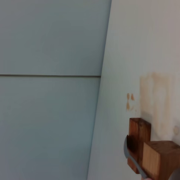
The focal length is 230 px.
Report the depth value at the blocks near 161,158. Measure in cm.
Roughly 19.2 centimeters.

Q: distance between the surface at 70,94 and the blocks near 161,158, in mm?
Approximately 343 millimeters.

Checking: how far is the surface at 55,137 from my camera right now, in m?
Close to 0.543 meters.

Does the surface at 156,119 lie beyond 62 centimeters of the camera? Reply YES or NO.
NO

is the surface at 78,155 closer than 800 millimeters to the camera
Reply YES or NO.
YES

